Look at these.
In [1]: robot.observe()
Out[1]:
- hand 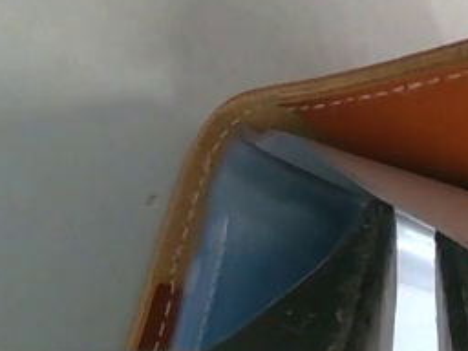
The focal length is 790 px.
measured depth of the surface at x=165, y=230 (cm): 13.0
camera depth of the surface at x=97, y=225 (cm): 12.6
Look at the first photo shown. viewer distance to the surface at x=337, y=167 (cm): 11.9
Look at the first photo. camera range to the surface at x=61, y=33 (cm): 12.2
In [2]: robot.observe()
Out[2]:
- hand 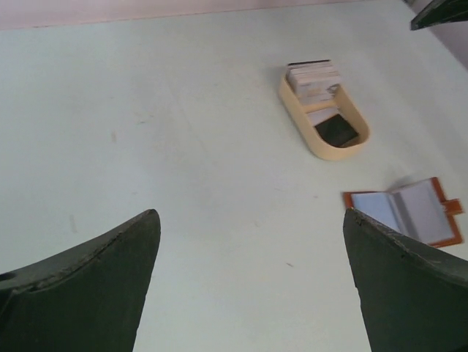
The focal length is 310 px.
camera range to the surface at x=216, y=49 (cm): 60.5
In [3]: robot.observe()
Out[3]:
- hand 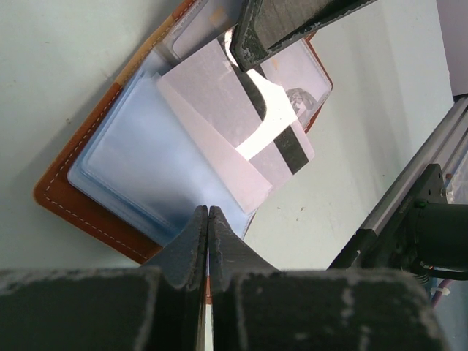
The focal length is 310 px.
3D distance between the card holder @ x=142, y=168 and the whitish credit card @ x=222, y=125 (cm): 4.6
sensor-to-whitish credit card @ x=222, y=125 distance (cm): 15.4
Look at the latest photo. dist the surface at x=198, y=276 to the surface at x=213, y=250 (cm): 2.1
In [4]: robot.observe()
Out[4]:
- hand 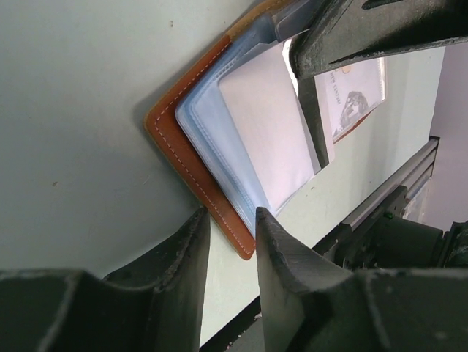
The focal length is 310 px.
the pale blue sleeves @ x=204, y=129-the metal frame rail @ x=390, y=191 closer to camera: pale blue sleeves
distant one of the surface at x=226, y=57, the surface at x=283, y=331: surface at x=226, y=57
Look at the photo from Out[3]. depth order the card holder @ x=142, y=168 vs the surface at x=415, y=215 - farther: surface at x=415, y=215
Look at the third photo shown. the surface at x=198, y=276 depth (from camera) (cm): 7.3
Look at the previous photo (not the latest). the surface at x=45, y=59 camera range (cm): 11.5
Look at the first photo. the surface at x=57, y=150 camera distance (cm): 12.2
